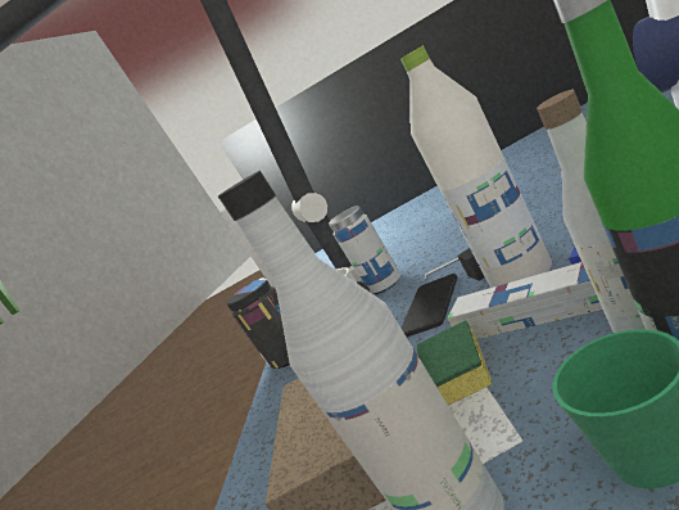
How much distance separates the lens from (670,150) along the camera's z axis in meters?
0.336

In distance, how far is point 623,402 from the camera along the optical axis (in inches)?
15.73

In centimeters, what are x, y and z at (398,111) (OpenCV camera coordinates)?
(14.7, -34.4, 140.6)

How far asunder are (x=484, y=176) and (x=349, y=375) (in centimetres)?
39.8

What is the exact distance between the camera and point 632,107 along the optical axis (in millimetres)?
343

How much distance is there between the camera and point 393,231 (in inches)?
50.83

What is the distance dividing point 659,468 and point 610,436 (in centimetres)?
4.3

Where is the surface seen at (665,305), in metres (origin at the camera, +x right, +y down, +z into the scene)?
(0.227, 0.034, 0.374)

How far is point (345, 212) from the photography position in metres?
0.975

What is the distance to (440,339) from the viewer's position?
2.091 ft

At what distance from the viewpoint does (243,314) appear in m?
0.891

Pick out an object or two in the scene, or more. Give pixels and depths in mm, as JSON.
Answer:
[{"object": "cup", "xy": [627, 380], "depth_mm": 396}, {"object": "jar", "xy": [365, 249], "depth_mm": 952}, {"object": "phone", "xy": [429, 306], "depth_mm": 799}]

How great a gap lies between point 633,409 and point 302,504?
0.985 feet

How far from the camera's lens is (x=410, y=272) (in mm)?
991
